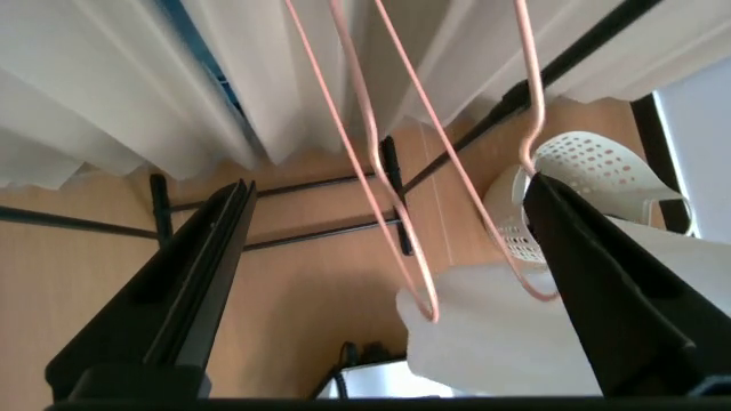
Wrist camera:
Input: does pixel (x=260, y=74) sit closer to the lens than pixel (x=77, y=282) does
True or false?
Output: True.
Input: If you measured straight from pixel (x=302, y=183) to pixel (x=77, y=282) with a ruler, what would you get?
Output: Around 0.74 m.
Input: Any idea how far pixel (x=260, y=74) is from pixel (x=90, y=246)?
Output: Around 0.88 m.
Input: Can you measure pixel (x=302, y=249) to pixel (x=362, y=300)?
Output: 0.26 m
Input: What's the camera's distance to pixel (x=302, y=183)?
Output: About 1.25 m from the camera.
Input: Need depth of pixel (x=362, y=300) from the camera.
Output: 1.20 m, roughly.
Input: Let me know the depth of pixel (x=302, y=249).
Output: Approximately 1.21 m.
